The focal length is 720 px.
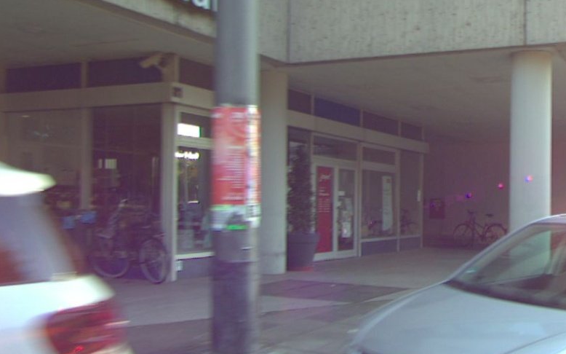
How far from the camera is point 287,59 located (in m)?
12.0

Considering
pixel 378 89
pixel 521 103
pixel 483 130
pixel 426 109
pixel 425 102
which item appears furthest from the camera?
pixel 483 130

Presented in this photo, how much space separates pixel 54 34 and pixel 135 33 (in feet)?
3.99

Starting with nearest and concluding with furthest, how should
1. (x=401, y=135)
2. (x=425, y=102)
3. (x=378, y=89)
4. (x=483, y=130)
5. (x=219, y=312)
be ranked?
(x=219, y=312) → (x=378, y=89) → (x=425, y=102) → (x=401, y=135) → (x=483, y=130)

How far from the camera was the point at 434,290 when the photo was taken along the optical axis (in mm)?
4312

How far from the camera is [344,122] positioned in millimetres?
16410

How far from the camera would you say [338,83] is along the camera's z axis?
556 inches

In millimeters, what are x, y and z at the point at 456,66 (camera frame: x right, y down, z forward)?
(2952, -1802, 12038)

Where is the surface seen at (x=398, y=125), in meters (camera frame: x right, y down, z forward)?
(3.14, -1.33, 19.32)

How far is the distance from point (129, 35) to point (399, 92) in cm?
622

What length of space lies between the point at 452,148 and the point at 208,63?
15.9 m

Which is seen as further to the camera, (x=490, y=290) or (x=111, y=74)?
(x=111, y=74)

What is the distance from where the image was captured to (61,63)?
13031mm

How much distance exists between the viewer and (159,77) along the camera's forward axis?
11.9 meters

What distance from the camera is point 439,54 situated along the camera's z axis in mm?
11225

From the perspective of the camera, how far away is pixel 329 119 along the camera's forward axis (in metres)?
15.7

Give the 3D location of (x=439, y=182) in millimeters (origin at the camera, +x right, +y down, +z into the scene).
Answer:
(5961, 199, 26852)

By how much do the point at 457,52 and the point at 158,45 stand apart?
4524 mm

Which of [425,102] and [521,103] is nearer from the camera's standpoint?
[521,103]

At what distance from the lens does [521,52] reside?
408 inches

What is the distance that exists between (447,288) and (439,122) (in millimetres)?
16498

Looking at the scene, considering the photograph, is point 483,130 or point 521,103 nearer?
point 521,103

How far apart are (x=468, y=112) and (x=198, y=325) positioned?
12093mm
